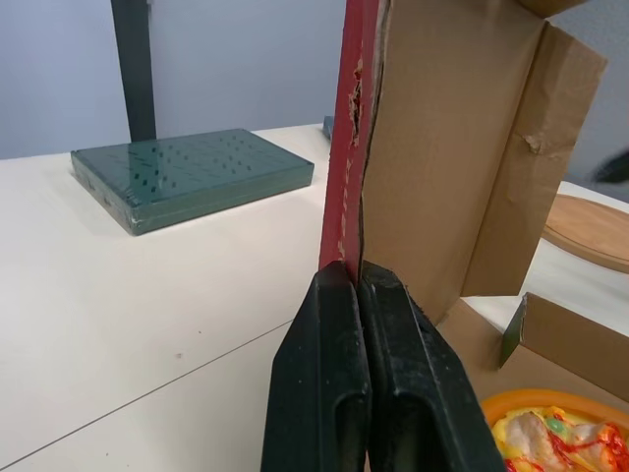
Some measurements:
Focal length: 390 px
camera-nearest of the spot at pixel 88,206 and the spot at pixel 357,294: the spot at pixel 357,294
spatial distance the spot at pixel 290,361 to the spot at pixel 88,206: 39.2 cm
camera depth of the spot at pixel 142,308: 27.7 cm
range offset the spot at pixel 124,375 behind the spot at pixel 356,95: 15.2 cm
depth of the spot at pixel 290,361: 6.4 cm
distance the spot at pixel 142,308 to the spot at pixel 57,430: 9.4 cm
